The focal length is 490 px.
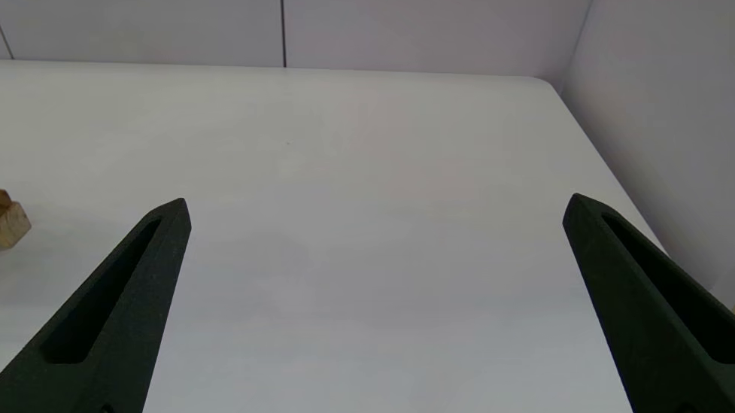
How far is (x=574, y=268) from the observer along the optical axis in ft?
1.46

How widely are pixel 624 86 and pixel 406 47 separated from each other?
0.27m

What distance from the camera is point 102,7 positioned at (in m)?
0.61

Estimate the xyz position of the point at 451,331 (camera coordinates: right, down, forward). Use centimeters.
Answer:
(6.2, 9.4, 37.2)

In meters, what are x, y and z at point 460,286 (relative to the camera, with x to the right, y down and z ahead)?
(0.075, 0.066, 0.410)

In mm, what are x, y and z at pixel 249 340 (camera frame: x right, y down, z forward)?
(-85, 96, 336)

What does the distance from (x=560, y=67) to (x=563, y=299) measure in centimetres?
41.7

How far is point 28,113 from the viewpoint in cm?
54.6

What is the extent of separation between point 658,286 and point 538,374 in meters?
0.28

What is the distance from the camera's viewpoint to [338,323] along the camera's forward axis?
0.36m

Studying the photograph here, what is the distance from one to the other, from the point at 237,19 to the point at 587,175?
46.9 centimetres

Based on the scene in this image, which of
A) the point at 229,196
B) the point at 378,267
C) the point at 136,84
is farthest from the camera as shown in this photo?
the point at 136,84

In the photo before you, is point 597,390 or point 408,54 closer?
point 597,390

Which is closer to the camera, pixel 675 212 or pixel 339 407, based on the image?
pixel 339 407

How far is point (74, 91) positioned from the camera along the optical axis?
0.60m

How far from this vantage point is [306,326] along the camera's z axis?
0.36 m

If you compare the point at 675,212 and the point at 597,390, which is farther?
the point at 675,212

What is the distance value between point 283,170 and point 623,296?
0.43m

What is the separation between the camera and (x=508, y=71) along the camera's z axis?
0.71 meters

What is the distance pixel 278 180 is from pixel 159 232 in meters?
0.39

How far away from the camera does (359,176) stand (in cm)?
51.2

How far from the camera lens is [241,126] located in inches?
22.35

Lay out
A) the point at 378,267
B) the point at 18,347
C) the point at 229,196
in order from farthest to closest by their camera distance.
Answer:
1. the point at 229,196
2. the point at 378,267
3. the point at 18,347
